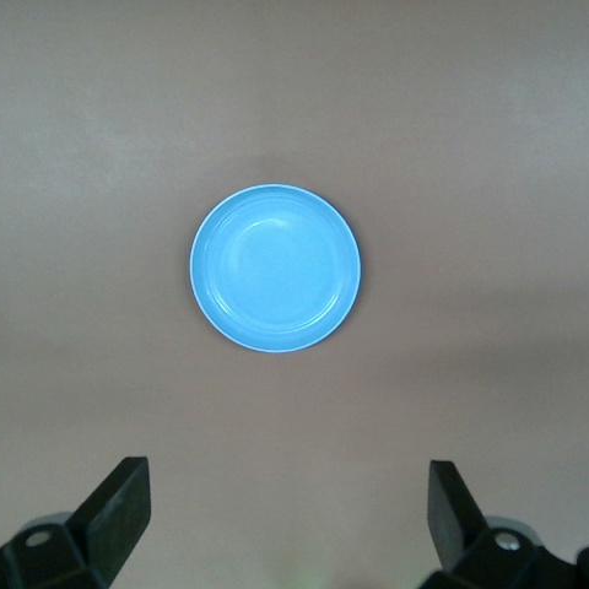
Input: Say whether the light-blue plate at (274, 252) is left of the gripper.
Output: Yes.
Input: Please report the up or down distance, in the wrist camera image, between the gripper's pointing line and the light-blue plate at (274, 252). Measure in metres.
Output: up: 0.065
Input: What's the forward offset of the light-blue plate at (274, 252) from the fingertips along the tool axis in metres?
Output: 0.415
